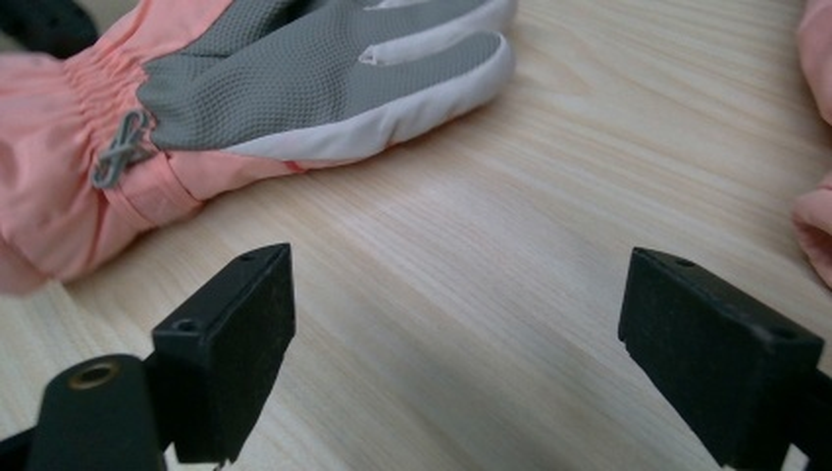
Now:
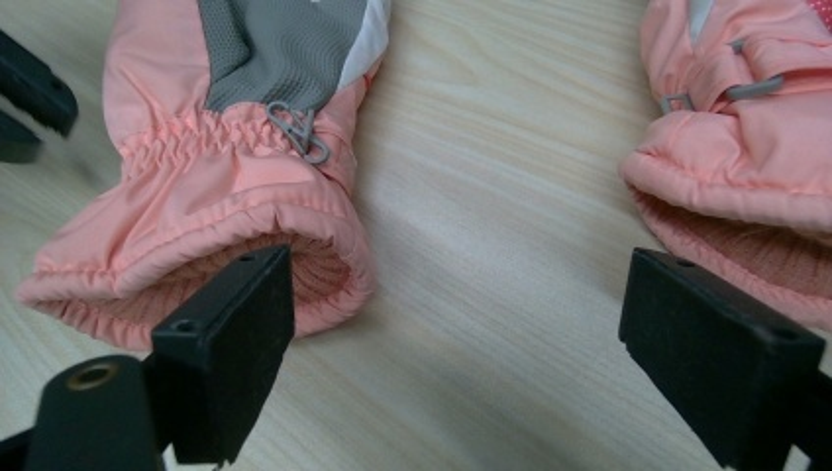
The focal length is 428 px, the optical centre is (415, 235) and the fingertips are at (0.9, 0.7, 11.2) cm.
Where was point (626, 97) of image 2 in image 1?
[776, 115]
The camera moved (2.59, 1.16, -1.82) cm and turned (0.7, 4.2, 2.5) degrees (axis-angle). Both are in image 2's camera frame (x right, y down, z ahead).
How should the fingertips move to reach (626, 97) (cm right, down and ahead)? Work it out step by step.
Same point in image 1: (776, 115)
Lens distortion: small
Without the rotation = (776, 115) rotated by (-0.7, -4.2, -2.5) degrees = (719, 113)
Parallax in x = 719 - 626 = 93 px
Pixels from centre = 719 - 415 = 304 px
Depth = (focal length × move right - pixels from centre × move ahead) / parallax = (428 × 2.59 - 304 × (-1.82)) / 93 = (1108.52 - (-553.28)) / 93 = 1661.8 / 93 = 17.9 cm
Right of the camera = (x - centre x) × depth / focal length = (626 - 415) × 17.9 / 428 = 8.8 cm
Down from the camera = (y - centre y) × depth / focal length = (97 - 235) × 17.9 / 428 = -5.8 cm
Offset = (right, down, depth) - fingertips = (8.8, -5.8, 17.9) - (0.9, 0.7, 11.2) = (7.9, -6.5, 6.7) cm
Would the fingertips close on that exact spot? no
